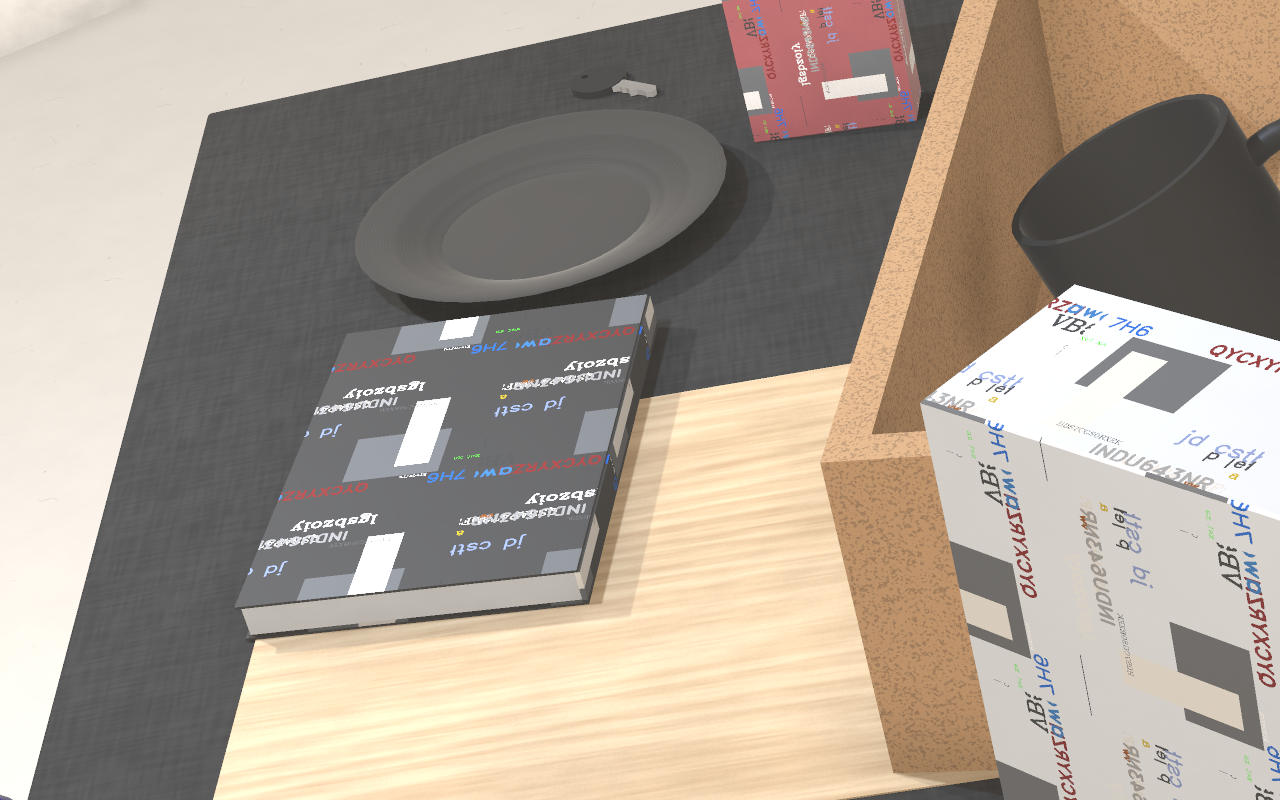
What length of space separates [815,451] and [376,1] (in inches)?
93.38

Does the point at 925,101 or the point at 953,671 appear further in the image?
the point at 925,101

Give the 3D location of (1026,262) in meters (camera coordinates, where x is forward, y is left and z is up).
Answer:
(1.148, -0.149, 0.053)

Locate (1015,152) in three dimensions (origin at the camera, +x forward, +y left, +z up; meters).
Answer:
(1.142, -0.144, 0.095)

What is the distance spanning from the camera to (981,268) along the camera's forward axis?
1065mm

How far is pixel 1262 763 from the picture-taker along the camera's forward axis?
0.671 meters

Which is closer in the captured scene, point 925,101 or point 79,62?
point 925,101

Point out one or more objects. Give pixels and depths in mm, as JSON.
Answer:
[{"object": "book", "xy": [455, 471], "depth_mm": 1132}]

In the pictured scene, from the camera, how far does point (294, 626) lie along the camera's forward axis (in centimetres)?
109.0

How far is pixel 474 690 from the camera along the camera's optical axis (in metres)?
1.035

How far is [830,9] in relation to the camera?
1302mm

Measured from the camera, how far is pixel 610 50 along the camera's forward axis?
57.72 inches

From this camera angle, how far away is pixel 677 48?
4.758 ft

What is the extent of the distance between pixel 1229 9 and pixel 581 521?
345 millimetres

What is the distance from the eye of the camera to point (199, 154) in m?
1.473

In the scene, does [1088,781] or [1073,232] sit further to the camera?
[1073,232]

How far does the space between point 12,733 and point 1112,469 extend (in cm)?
177.8

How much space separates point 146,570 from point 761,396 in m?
0.248
